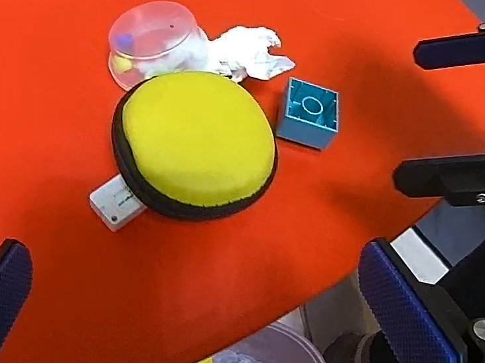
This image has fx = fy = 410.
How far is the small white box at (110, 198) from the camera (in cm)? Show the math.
Real span ~ 2.1 cm
Edges: (101, 186), (128, 221)
Span in the image = sqrt((128 - 101)**2 + (221 - 186)**2) = 44 px
Depth = focal length * real span / span in the image = 410 * 2.1 / 44 = 19.6 cm
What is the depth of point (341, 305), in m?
0.609
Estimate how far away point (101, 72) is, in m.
0.237
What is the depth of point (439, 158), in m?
0.136
